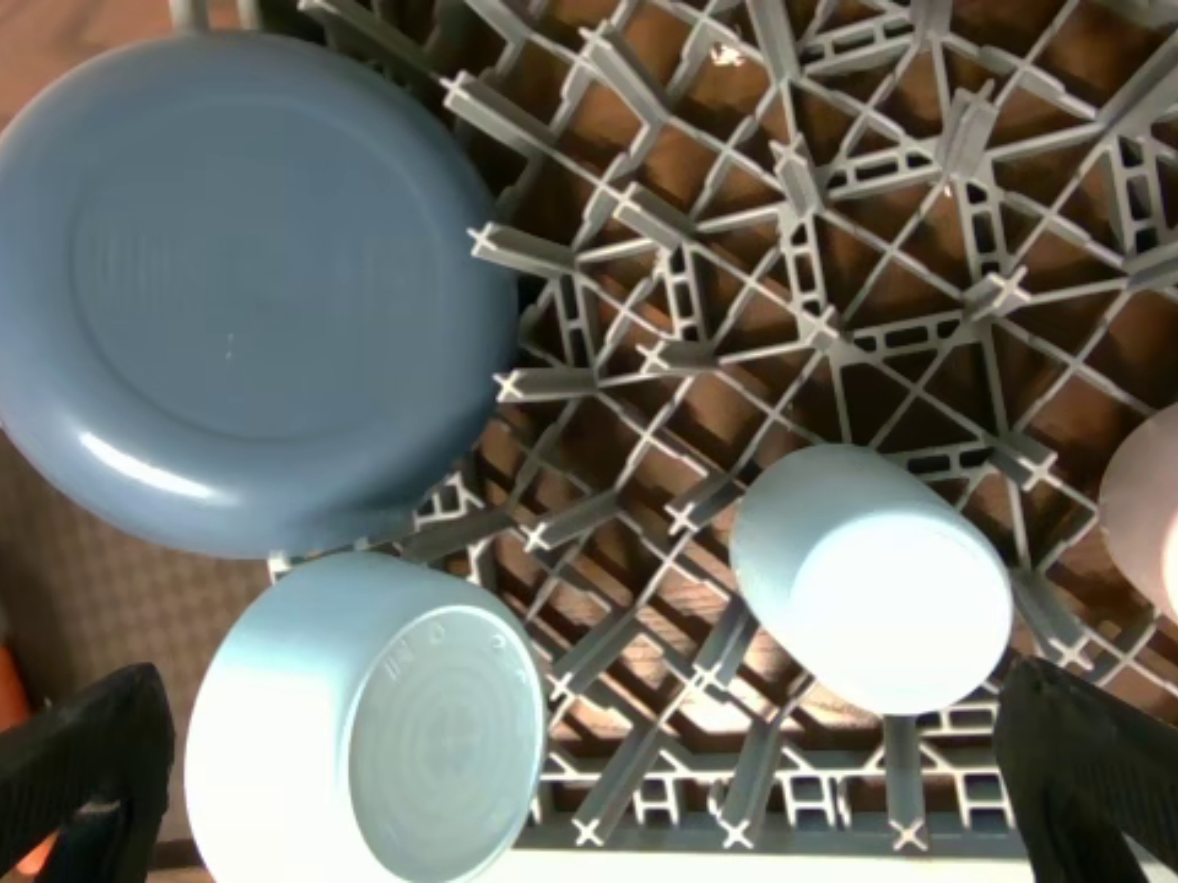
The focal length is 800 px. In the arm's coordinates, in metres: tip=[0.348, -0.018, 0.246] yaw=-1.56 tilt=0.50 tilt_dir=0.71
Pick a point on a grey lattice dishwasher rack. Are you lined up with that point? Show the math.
Grey lattice dishwasher rack: at (1164, 212)
Going straight down, the gripper lands at: (766, 527)
Offset right in the picture: about 0.125 m
Offset up in the picture: about 0.106 m
Picture right, in the arm's axes = (cos(yaw), sin(yaw)) = (cos(-1.56), sin(-1.56)) = (0.011, -1.000)
Picture up, in the arm's axes = (-sin(yaw), cos(yaw)) = (1.000, 0.011)
Move = offset right * picture right + offset up * picture up = 0.125 * (0.011, -1.000) + 0.106 * (1.000, 0.011) = (0.107, -0.124) m
Target = tip + move = (0.348, -0.018) + (0.107, -0.124) = (0.455, -0.142) m
Length of the move = sqrt(0.107^2 + (-0.124)^2) = 0.164 m
Lined up (within 0.02 m)? 0.164 >= 0.02, so no
